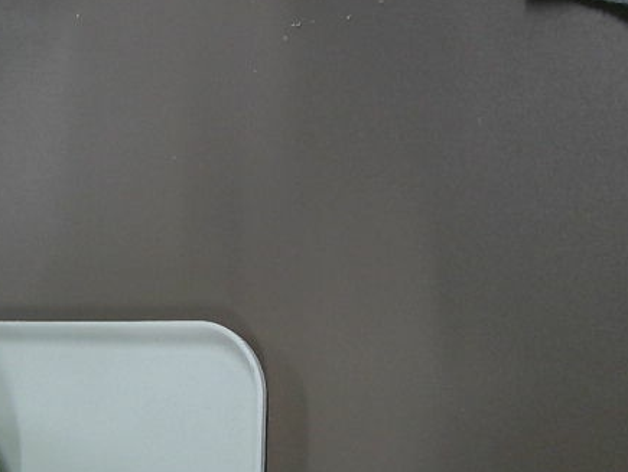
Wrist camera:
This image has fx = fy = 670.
Between point column 357, row 471 and point column 142, row 189, the nearer to the camera turns out to be point column 357, row 471.
Looking through the camera, point column 306, row 427 is about 303 mm away.
Going straight from point column 357, row 471 to point column 306, row 427 covers 29 mm.
Straight-line distance, point column 429, row 425 to point column 173, row 363: 129 mm.
Point column 481, row 277 and point column 173, row 363 differ in depth, and the closer of them is point column 481, row 277.
The camera sees point column 326, row 217 at a depth of 317 mm.
